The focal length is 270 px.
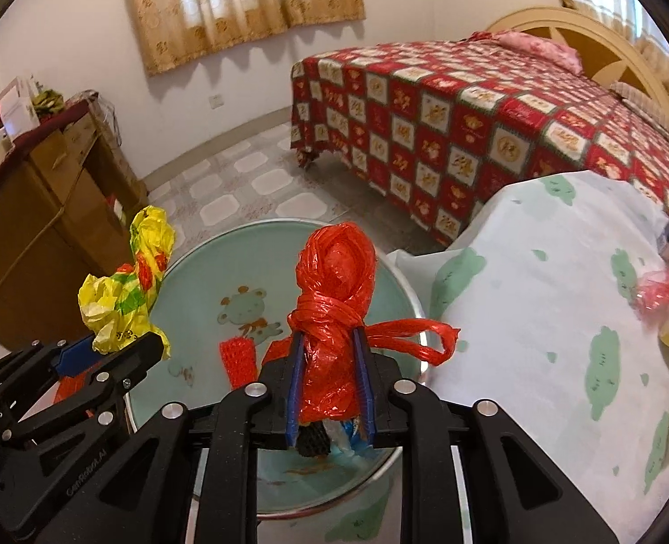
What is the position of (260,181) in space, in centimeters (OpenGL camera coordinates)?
(-37.1, 45.9, -130.8)

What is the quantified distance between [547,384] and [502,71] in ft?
3.075

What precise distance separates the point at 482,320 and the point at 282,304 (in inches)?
8.54

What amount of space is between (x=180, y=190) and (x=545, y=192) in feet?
5.531

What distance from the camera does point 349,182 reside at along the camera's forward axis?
119.9cm

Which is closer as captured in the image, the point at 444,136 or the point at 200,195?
the point at 444,136

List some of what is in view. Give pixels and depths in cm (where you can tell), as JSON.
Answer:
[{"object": "pink wrapper", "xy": [658, 288]}, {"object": "round table", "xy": [552, 333], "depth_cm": 12.8}, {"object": "red bag", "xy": [334, 297], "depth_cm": 11.6}]

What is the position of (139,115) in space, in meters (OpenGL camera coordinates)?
(-1.149, 0.926, -1.124)

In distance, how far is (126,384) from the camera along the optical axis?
92mm

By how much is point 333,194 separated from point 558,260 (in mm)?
1075

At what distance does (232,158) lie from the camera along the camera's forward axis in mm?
1515

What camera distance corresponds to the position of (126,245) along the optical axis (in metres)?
0.740

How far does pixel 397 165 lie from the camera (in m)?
0.741

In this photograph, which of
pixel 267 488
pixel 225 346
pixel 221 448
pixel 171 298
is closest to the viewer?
pixel 221 448

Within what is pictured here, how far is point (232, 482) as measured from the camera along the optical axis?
0.136ft

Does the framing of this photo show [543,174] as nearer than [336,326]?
No

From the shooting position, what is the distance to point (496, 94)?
15.68 inches

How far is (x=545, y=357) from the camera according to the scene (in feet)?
0.396
